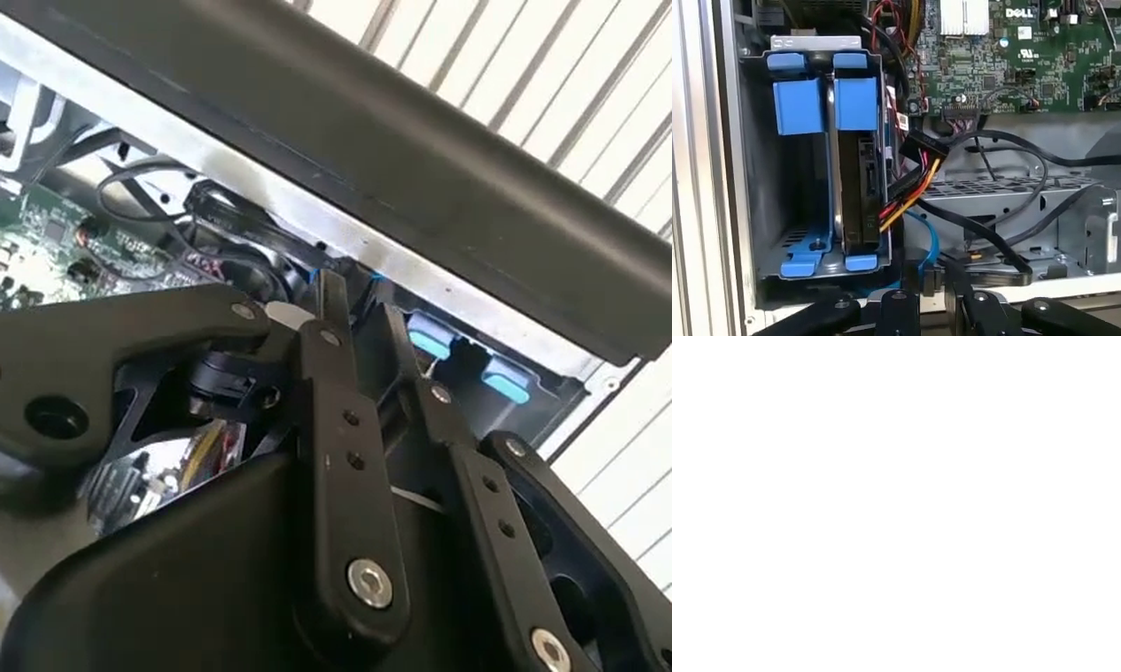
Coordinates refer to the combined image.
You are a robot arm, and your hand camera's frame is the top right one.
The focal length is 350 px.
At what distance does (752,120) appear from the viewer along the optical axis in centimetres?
18.9

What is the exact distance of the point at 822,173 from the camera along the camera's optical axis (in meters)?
0.32

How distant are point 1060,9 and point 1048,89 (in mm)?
69

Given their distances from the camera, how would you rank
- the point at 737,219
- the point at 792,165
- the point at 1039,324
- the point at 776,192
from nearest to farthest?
the point at 1039,324 → the point at 737,219 → the point at 776,192 → the point at 792,165

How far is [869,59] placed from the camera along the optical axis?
18.1 centimetres

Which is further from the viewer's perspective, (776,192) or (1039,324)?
(776,192)

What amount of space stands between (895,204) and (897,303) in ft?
0.27

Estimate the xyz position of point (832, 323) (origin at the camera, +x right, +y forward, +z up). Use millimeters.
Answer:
(-18, 99, -44)

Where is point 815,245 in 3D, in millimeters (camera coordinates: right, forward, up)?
(-49, 212, -47)

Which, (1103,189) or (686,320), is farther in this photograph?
(686,320)

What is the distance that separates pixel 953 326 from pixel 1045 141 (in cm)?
26.5

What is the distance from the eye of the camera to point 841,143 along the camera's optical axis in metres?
0.19

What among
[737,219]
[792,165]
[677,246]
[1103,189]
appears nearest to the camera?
[737,219]

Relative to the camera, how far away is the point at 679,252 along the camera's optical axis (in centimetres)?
33.0

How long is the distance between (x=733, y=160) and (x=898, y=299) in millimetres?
105

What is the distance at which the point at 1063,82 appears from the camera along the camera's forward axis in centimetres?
33.1

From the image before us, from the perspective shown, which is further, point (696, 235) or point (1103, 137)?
point (696, 235)

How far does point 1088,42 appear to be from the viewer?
32.9 cm

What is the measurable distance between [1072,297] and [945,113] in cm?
18.5

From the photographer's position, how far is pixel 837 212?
0.637 ft

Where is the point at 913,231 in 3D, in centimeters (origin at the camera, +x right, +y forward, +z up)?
(1.1, 23.3, -4.2)

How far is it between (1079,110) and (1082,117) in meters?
0.01

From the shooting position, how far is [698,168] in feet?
1.07
